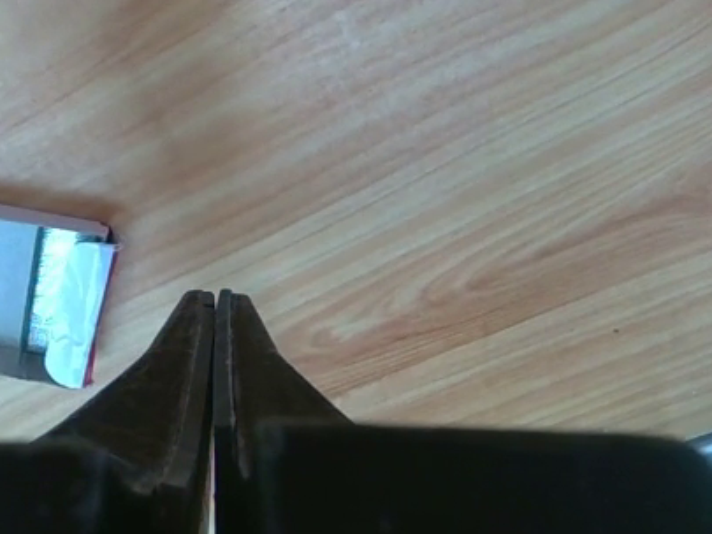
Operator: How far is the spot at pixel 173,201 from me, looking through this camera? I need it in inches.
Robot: approximately 6 inches
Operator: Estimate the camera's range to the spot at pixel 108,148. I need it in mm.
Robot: approximately 150 millimetres
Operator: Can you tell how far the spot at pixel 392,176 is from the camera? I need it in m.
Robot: approximately 0.17 metres
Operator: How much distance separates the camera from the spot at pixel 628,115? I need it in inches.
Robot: approximately 7 inches
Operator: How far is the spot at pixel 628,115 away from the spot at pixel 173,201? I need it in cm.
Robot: approximately 10 centimetres
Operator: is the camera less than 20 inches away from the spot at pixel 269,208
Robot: yes
